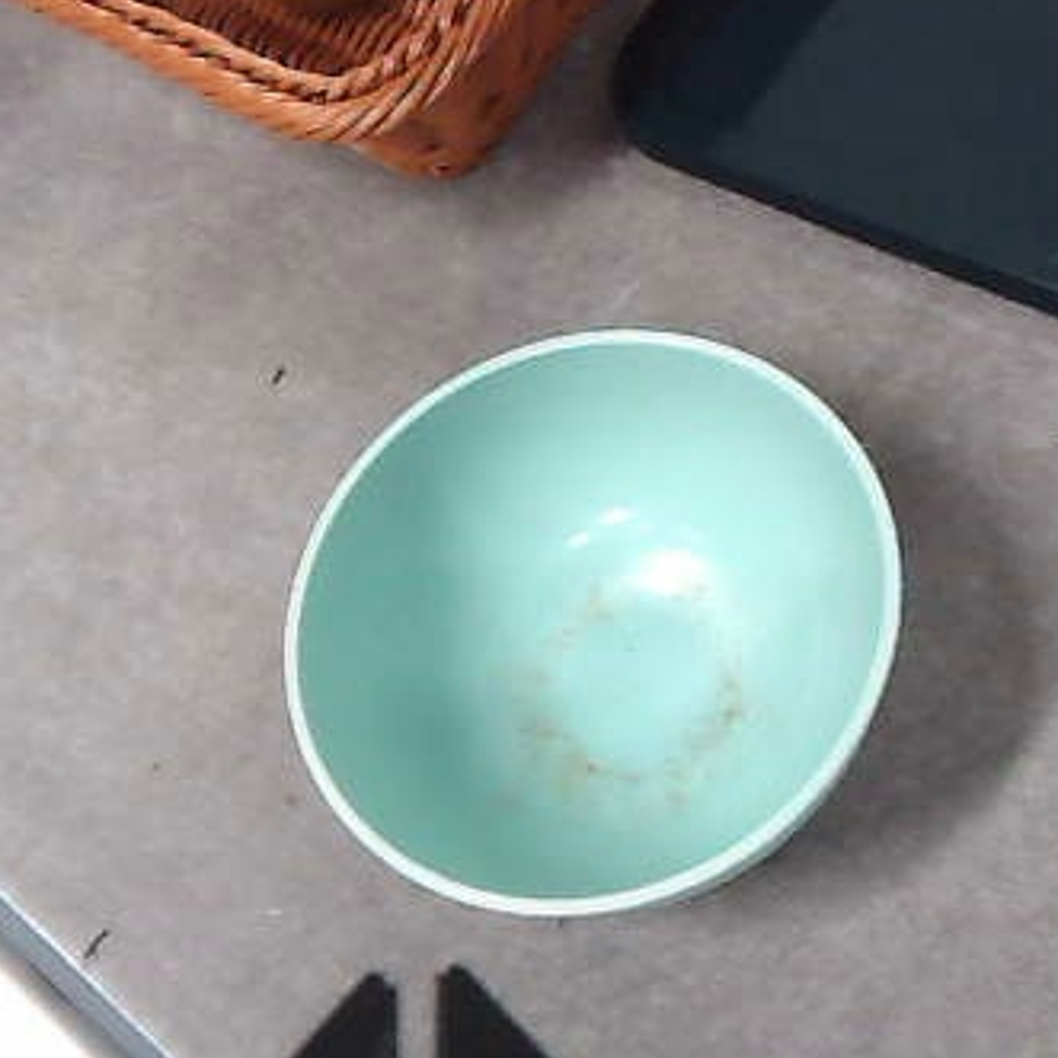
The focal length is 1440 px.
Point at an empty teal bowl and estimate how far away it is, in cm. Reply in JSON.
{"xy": [599, 624], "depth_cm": 32.8}
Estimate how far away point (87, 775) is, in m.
0.373
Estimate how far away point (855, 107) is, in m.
0.350
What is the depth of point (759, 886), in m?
0.300
